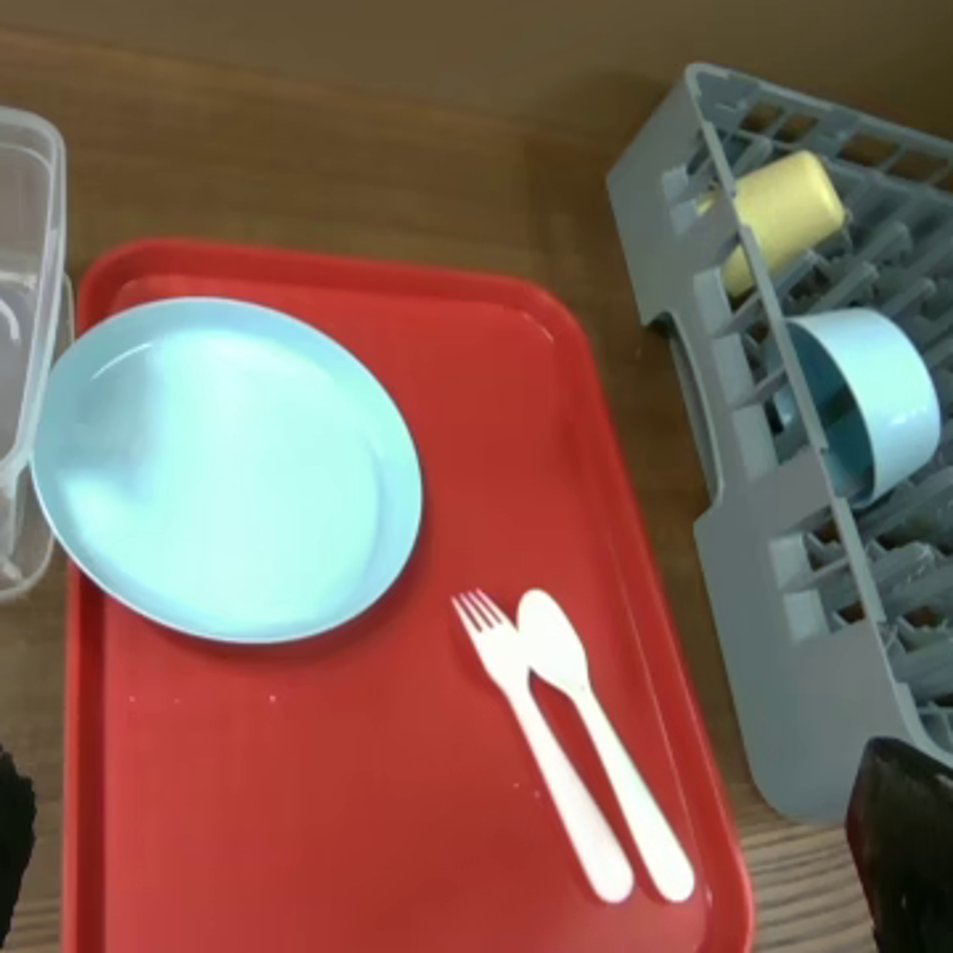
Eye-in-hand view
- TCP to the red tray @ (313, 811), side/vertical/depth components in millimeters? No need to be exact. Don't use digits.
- left: fifty-three millimetres, down: two hundred sixteen millimetres and forward: one hundred ninety-four millimetres
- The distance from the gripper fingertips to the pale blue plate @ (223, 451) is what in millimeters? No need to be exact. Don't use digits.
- three hundred fifty-seven millimetres
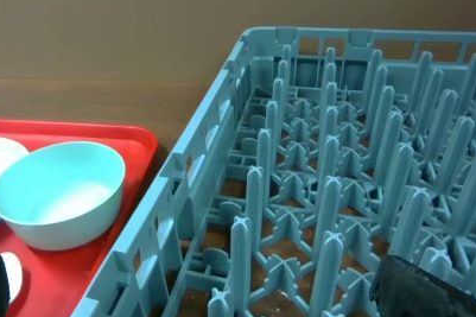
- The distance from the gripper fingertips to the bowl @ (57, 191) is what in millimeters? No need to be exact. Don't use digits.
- three hundred thirty-three millimetres
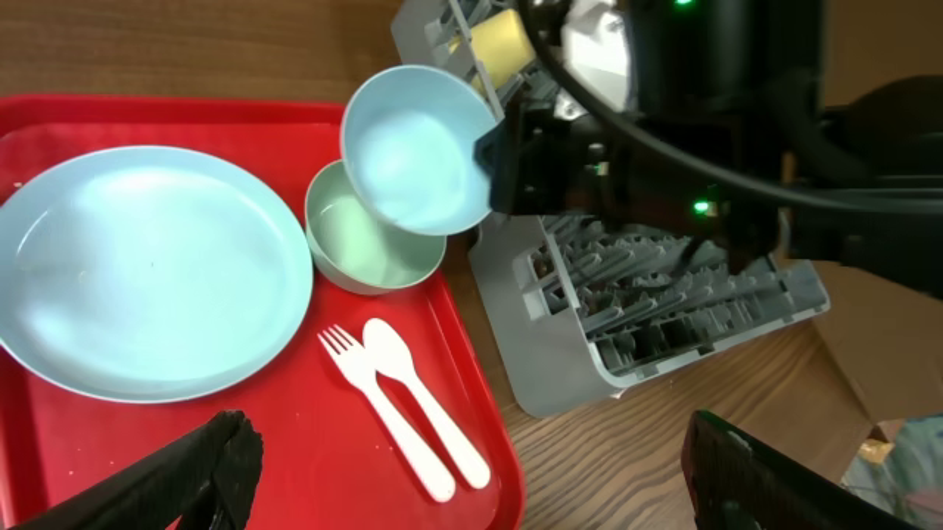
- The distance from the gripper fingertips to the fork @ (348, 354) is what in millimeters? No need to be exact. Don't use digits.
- two hundred eighty-four millimetres
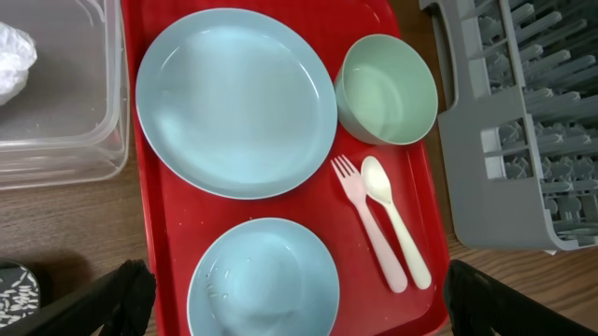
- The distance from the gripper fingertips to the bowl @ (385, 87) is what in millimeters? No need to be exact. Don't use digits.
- three hundred seventeen millimetres
